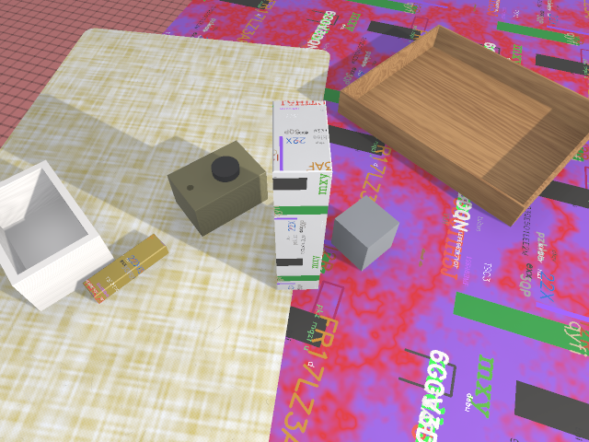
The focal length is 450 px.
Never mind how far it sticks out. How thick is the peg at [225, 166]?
about 1.0 inches
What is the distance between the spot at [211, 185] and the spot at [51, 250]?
about 6.5 inches
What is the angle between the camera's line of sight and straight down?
about 35 degrees
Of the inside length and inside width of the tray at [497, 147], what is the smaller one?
about 7.6 inches
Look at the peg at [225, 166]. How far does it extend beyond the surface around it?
about 0.3 inches
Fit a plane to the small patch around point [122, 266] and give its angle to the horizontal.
about 0 degrees
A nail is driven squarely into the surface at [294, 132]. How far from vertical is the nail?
about 0 degrees
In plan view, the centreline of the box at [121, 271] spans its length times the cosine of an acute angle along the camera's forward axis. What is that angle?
about 44 degrees
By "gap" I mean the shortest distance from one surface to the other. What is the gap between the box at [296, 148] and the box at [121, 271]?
about 4.1 inches
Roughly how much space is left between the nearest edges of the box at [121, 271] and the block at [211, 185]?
about 1.4 inches
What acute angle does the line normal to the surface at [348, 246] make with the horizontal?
about 0 degrees
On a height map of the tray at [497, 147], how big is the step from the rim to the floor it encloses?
about 1.2 inches
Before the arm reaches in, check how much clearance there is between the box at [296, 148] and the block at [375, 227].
about 0.6 inches
